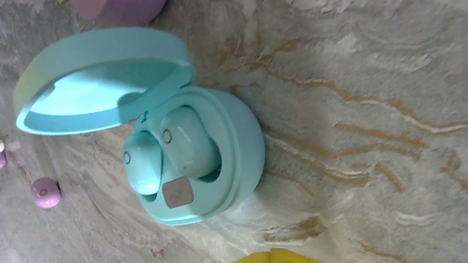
How long is the pink earbud at x=45, y=189 physically? Answer in centimeters. Reply in plain English. The physical length of the pink earbud at x=45, y=189 comes to roughly 2.1 centimetres.
What distance is the smooth teal oval plastic case from the camera at? Answer in centimeters. Reply in plain English. From the viewpoint of this photo, the smooth teal oval plastic case is 9.4 centimetres away.
how far is the pink earbud at x=45, y=189 from the smooth teal oval plastic case at x=98, y=80 in real life
Answer in centimeters. Reply in plain English. As the crow flies, the smooth teal oval plastic case at x=98, y=80 to the pink earbud at x=45, y=189 is 16.2 centimetres.
